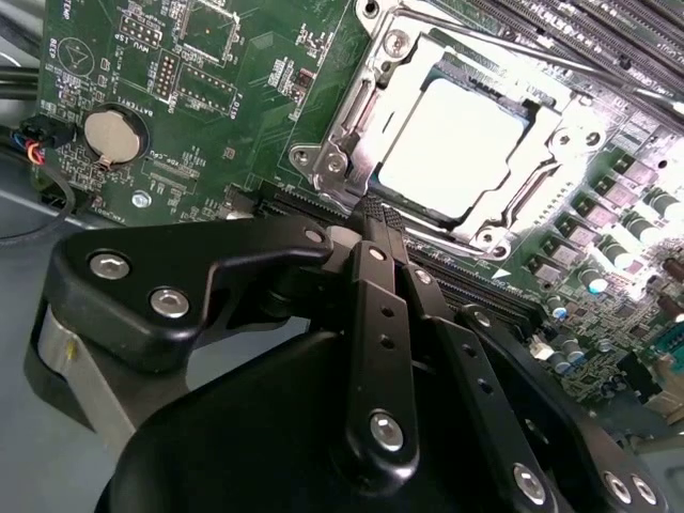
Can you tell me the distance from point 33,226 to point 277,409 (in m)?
0.15

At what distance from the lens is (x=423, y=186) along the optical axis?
160 mm

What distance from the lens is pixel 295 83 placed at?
14.9 centimetres

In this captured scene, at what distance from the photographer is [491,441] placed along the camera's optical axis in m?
0.07

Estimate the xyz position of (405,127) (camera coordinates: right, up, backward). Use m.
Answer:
(0.023, 0.044, -0.149)

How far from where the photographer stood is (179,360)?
0.07 m

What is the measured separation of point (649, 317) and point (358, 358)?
19.5cm

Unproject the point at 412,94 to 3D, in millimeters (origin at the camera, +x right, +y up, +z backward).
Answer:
(24, 54, -143)

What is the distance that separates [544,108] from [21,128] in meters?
0.18

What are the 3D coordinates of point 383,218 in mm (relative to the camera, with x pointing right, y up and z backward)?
(15, 12, -146)

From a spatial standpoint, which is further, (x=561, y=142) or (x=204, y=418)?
(x=561, y=142)

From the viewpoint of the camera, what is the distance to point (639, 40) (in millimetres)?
137

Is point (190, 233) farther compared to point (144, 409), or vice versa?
point (190, 233)

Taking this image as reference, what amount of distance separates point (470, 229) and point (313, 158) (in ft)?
0.23

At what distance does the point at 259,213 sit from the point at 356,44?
0.07 m

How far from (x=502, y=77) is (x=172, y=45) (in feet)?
0.37

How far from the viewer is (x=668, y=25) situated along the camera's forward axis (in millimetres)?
135

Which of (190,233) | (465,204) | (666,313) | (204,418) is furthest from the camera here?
(666,313)

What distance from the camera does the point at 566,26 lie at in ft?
0.44

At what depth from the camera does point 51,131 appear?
150mm

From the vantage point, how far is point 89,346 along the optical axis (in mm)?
69

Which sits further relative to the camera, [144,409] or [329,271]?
[329,271]

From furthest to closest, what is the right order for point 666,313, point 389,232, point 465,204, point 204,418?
1. point 666,313
2. point 465,204
3. point 389,232
4. point 204,418
